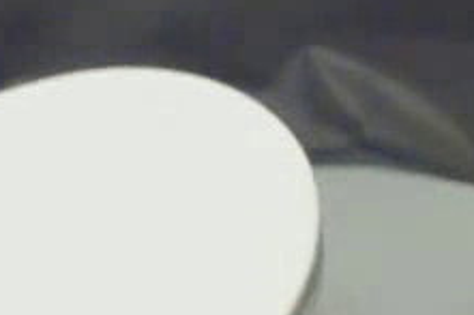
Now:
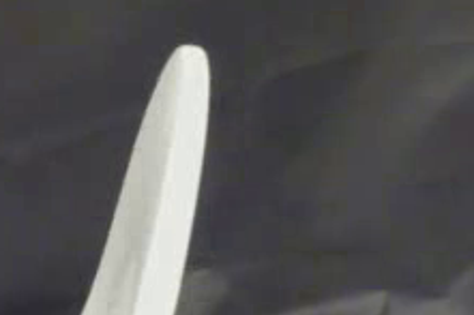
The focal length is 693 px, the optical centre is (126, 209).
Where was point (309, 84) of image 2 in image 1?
out of view
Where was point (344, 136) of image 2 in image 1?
out of view
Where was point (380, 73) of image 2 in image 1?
out of view
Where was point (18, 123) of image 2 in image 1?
out of view
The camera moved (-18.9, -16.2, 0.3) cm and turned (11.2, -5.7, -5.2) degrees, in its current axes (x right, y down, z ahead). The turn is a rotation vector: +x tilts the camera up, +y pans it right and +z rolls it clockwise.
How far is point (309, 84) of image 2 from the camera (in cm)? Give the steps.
Match in image 1: out of view, so can't triangulate
Depth ≈ 92.0 cm
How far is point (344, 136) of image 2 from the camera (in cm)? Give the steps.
Match in image 1: out of view, so can't triangulate
Depth ≈ 96.9 cm
